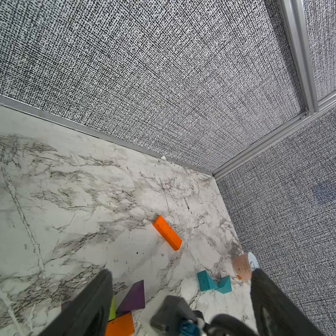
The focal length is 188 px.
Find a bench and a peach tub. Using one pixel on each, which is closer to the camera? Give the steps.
Bench: at (20, 204), depth ≈ 27.7 cm
Peach tub: at (242, 266), depth ≈ 60.8 cm
Compare the depths: 27.7 < 60.8
Closer: bench
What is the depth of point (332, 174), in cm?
64.6
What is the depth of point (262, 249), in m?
0.734
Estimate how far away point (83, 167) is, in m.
0.386
